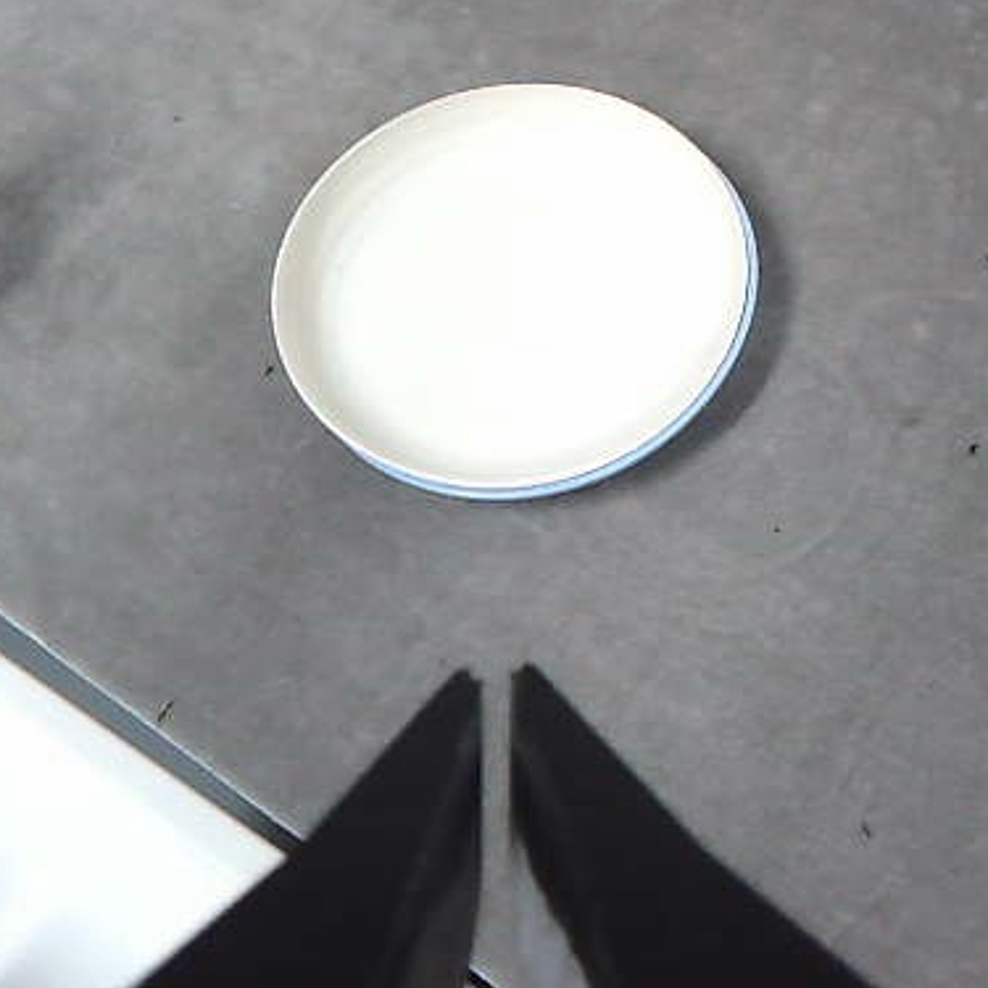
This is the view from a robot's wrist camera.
Would you say the white plate at pixel [512, 293] is wider than 10 centimetres?
A: No
B: Yes
Answer:
B
How far away from the viewer does the white plate at pixel [512, 293] sit?
A: 23.6 centimetres
B: 113.1 centimetres
C: 247.4 centimetres
D: 51.7 centimetres
Answer:
D
